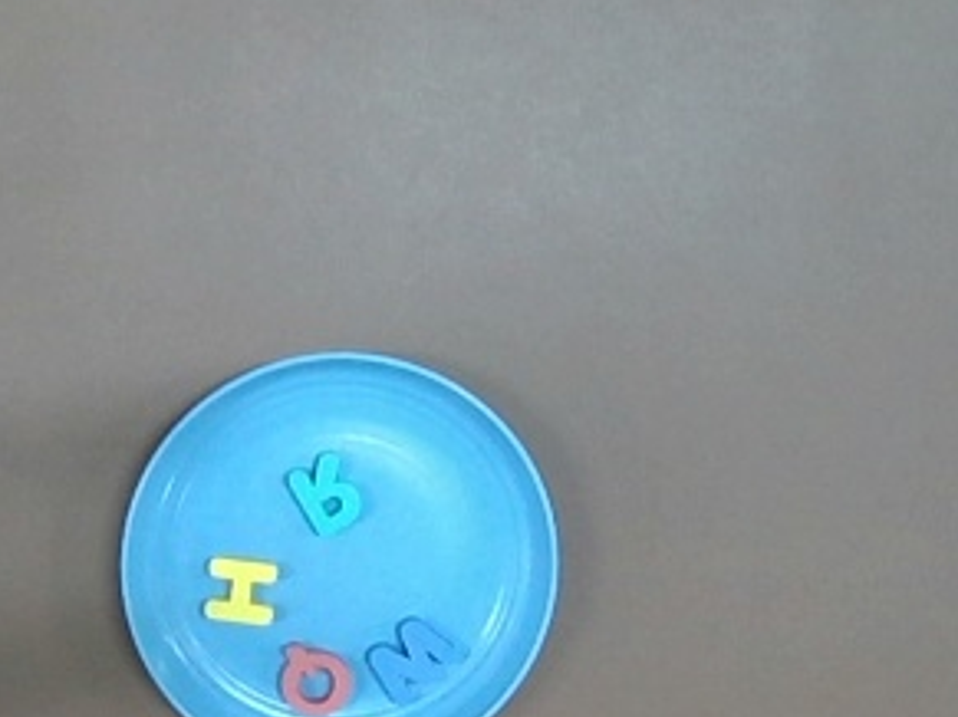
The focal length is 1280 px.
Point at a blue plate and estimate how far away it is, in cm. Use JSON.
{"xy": [340, 527], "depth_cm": 59.0}
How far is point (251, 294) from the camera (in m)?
0.574
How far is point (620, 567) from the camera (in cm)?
60.5
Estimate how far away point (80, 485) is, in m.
0.583
